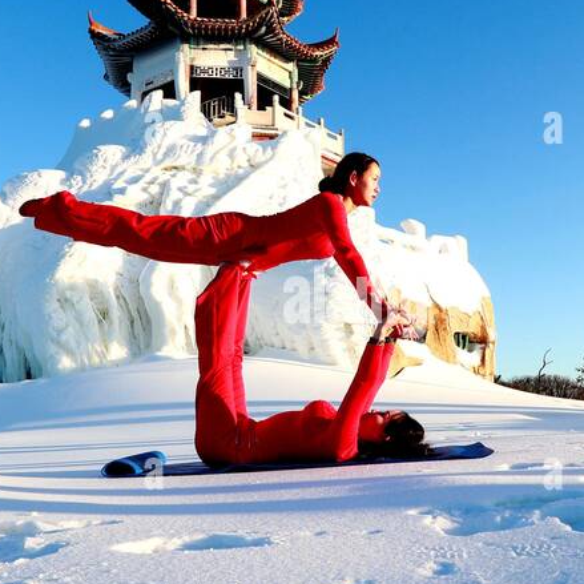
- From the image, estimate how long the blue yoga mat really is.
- About 1.75 metres.
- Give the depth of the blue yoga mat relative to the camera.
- About 3.74 metres.
